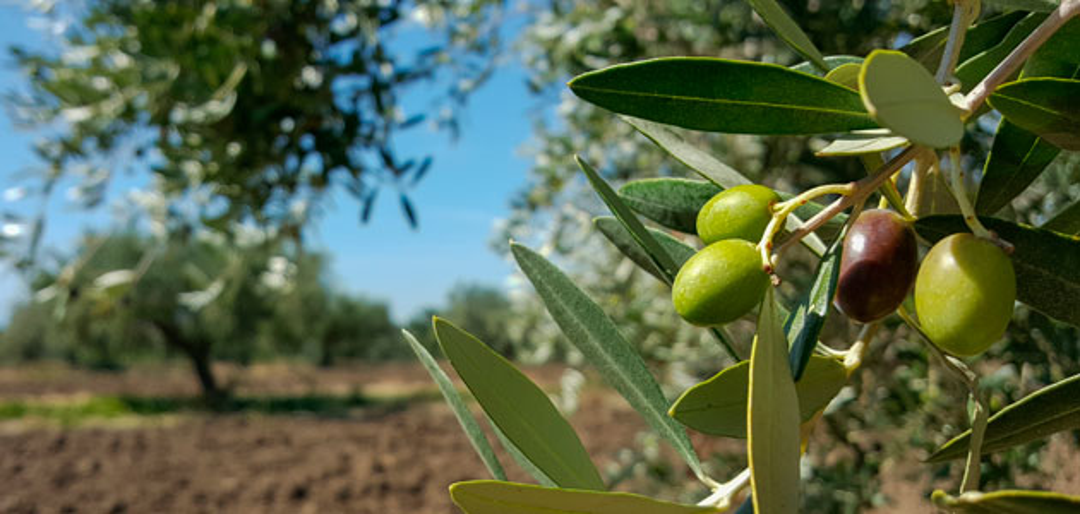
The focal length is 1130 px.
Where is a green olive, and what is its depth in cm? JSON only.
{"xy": [966, 293], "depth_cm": 19.2}
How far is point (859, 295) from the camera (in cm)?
20.6
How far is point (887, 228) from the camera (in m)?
0.205
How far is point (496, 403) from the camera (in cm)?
22.1
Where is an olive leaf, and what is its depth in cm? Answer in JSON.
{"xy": [724, 98], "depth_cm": 20.8}
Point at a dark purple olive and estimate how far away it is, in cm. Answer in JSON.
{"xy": [876, 266], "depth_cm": 20.2}
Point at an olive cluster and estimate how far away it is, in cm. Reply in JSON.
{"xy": [864, 274], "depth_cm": 20.2}
